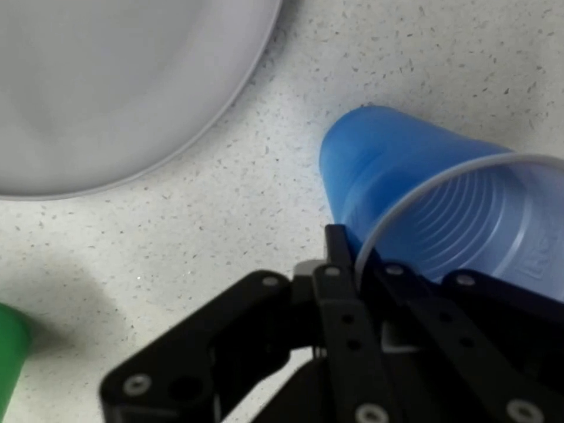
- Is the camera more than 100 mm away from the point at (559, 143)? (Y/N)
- Y.
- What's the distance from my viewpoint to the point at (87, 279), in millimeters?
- 266 mm from the camera.
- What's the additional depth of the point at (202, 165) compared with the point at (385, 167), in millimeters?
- Approximately 85 mm.
